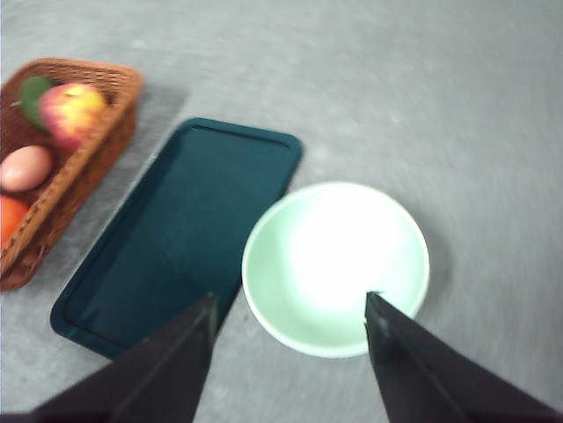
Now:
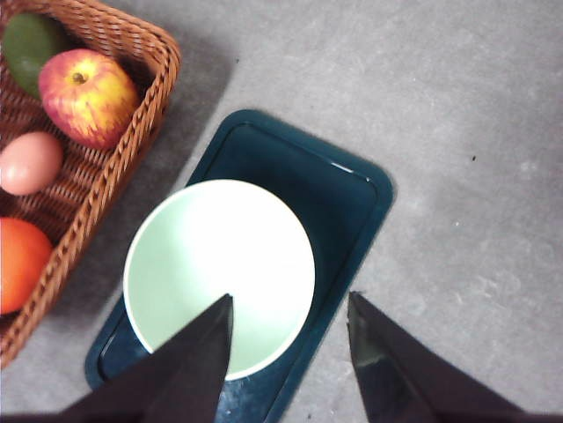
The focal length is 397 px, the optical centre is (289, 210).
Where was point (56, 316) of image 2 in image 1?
[32, 285]
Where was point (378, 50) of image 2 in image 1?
[285, 74]
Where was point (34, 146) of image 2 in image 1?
[30, 154]
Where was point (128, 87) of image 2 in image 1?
[103, 102]
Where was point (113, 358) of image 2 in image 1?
[76, 306]
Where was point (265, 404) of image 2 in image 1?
hidden
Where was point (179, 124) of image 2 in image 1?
[144, 138]
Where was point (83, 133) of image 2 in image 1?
[66, 131]
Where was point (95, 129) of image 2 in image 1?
[75, 126]
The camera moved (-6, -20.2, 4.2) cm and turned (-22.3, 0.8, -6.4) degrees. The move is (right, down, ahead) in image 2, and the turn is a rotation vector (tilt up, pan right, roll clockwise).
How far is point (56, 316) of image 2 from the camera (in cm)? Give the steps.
In image 1: (32, 285)
Lens distortion: small
Corrected for the turn = (32, 285) rotated by (22.3, -0.8, 6.4) degrees = (21, 98)
Shift in y = 98 - 316 = -218 px
Pixels from centre = 98 - 210 = -112 px
Depth = (focal length · move down - pixels from centre · move ahead) / shift = (397 · (-20.2) - (-112) · 4.2) / (-218) = (-8019.4 - (-470.4)) / (-218) = -7549 / (-218) = 34.6 cm
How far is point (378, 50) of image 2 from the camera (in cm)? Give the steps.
In image 1: (285, 74)
Lens distortion: small
Corrected for the turn = (285, 74) rotated by (22.3, -0.8, 6.4) degrees = (307, -137)
Shift in y = -137 - 50 = -187 px
Pixels from centre = -137 - 210 = -347 px
Depth = (focal length · move down - pixels from centre · move ahead) / shift = (397 · (-20.2) - (-347) · 4.2) / (-187) = (-8019.4 - (-1457.4)) / (-187) = -6562 / (-187) = 35.1 cm
